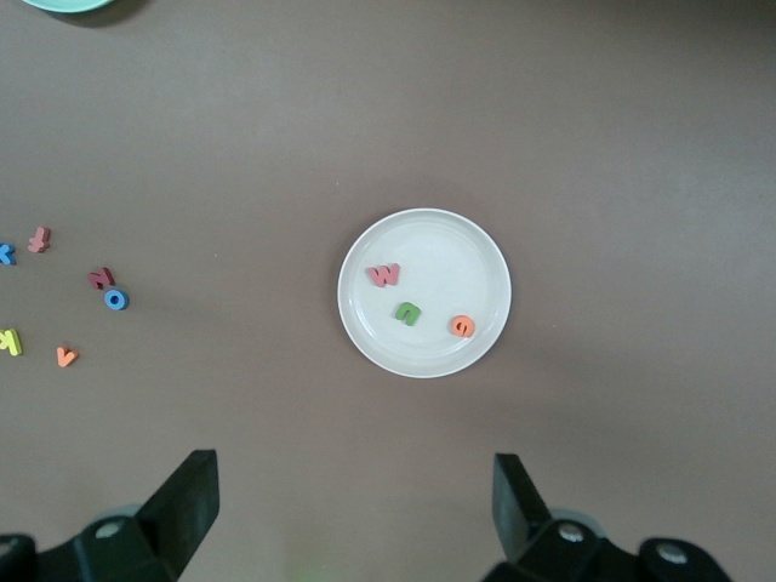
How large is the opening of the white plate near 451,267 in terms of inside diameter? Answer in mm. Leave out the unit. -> 187
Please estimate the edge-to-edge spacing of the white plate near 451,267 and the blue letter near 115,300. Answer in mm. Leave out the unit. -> 262
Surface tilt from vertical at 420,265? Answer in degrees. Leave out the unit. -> 88
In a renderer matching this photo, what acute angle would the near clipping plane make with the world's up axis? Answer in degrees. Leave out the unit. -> 78
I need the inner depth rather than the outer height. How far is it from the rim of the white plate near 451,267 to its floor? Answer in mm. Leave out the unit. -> 19
